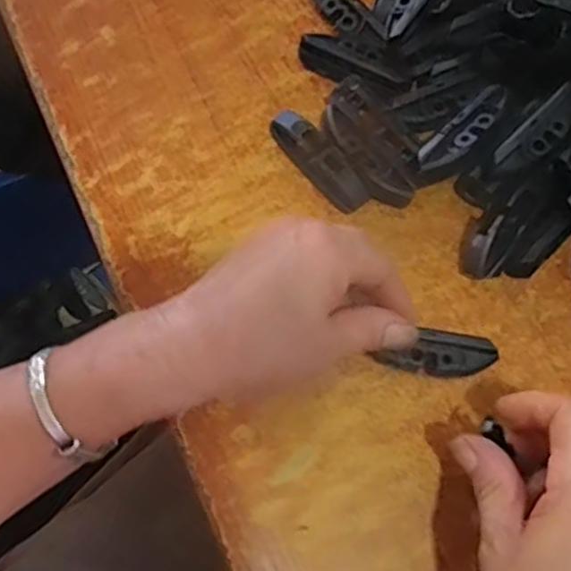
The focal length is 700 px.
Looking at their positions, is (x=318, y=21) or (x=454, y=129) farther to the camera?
(x=318, y=21)

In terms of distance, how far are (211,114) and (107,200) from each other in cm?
8.2

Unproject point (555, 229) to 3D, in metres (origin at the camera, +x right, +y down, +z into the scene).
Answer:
(0.149, -0.031, 0.385)

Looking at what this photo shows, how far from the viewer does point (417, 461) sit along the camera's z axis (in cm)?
36.7

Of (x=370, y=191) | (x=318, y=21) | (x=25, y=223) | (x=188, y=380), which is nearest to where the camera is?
(x=188, y=380)

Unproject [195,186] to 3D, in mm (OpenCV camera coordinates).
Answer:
(-52, -57, 407)

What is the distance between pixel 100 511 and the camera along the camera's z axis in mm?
456

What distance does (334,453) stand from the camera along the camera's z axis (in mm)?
368

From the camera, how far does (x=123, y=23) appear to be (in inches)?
17.28

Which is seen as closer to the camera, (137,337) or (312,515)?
(137,337)

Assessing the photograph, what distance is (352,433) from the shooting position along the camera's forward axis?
37.2 cm

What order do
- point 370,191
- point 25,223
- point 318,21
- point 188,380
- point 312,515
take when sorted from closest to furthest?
point 188,380 → point 312,515 → point 370,191 → point 318,21 → point 25,223

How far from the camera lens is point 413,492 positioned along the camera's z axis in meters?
0.363

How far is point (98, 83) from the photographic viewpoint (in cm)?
42.4

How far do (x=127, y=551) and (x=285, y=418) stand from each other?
14.4 cm

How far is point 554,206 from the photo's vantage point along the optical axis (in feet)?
1.259

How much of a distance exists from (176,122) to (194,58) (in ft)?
0.153

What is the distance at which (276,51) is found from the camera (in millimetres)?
437

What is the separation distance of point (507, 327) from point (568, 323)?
0.117 feet

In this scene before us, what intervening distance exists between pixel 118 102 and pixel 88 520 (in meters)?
0.263

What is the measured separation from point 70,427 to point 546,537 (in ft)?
0.624

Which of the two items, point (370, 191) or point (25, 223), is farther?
point (25, 223)

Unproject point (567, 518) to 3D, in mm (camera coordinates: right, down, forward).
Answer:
(107, 88, 267)
